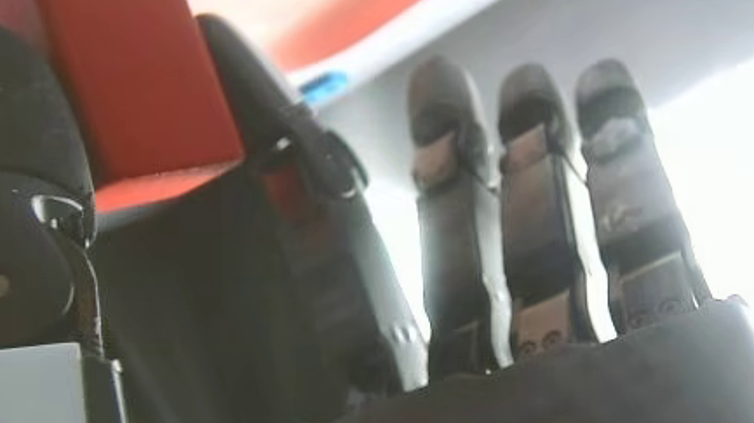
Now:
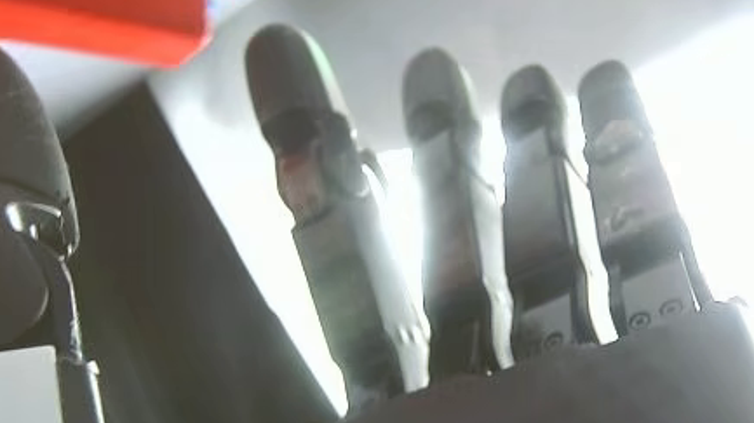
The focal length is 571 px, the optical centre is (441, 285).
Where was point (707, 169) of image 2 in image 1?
[708, 186]
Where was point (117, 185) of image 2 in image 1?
[204, 250]
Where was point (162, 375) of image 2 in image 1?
[232, 417]
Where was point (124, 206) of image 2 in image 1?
[209, 267]
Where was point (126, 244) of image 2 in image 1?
[208, 300]
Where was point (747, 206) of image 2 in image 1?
[742, 213]
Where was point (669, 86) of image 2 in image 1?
[675, 125]
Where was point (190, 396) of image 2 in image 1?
out of view
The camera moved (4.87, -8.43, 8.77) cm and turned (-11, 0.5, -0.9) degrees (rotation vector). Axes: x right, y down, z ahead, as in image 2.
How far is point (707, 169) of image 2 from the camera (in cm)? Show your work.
In image 1: (708, 186)
Lens distortion: small
Without the rotation = (708, 186) rotated by (11, -0.5, 0.9) degrees = (718, 73)
Shift in y = 73 - 169 = -96 px
Pixels from centre = 73 - 285 = -212 px
Depth = (focal length * move down - pixels from centre * move ahead) / shift = (571 * (-8.43) - (-212) * 8.77) / (-96) = (-4813.53 - (-1859.24)) / (-96) = -2954.29 / (-96) = 30.8 cm
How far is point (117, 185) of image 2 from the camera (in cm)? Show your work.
In image 1: (204, 250)
Lens distortion: small
Without the rotation = (204, 250) rotated by (11, -0.5, 0.9) degrees = (192, 133)
Shift in x = 192 - 117 = 75 px
Pixels from centre = 192 - 441 = -249 px
Depth = (focal length * move right - pixels from centre * move ahead) / shift = (571 * 4.87 - (-249) * 8.77) / 75 = (2780.77 - (-2183.73)) / 75 = 4964.5 / 75 = 66.2 cm
